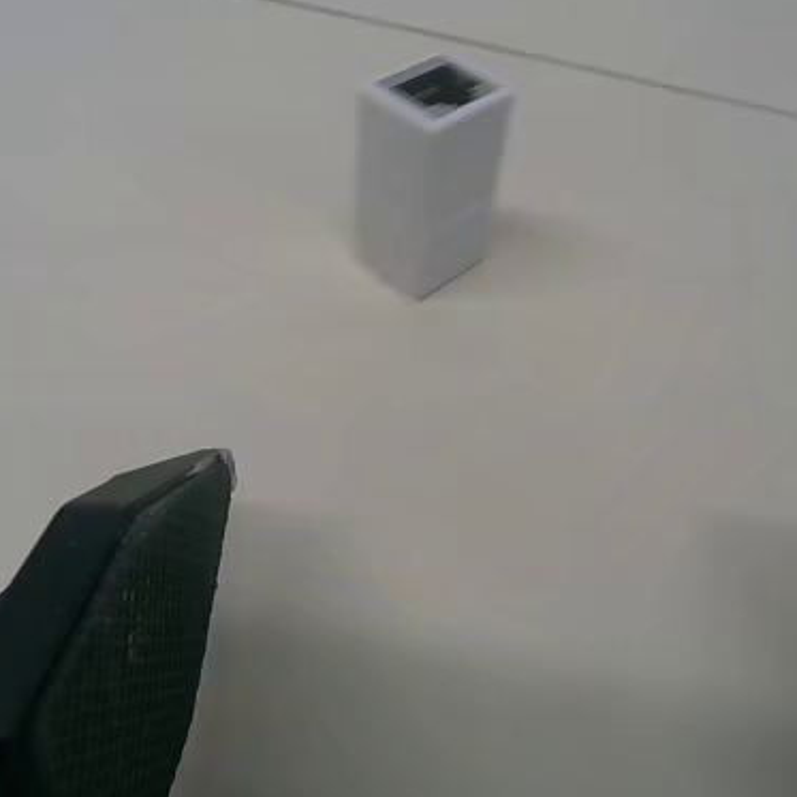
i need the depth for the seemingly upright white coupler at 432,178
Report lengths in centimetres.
Measured from the camera, the seemingly upright white coupler at 432,178 is 13.9 cm away.
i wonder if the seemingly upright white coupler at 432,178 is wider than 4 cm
Nope
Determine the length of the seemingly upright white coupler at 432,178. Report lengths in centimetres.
Measured along its longest side, the seemingly upright white coupler at 432,178 is about 4.3 cm.
